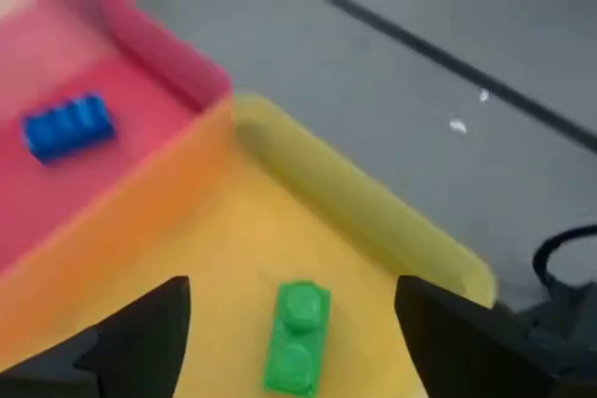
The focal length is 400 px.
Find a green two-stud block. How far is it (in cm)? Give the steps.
Location: (292, 370)
Edge pixels: (288, 392), (308, 281)
Apparent span = √((308 - 288)² + (392 - 281)²) = 113 px
Real span ≈ 6.1 cm
Distance from the camera = focal length · real span / apparent span = 400 · 6.1 / 113 = 21.6 cm
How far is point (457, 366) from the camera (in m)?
0.079
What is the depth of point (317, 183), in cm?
25.9
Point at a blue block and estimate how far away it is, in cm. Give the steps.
Location: (74, 127)
Edge pixels: (27, 142), (108, 113)
Apparent span = √((108 - 27)² + (142 - 113)²) = 86 px
Real span ≈ 6.3 cm
Distance from the camera = focal length · real span / apparent span = 400 · 6.3 / 86 = 29.3 cm
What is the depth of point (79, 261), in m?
0.234
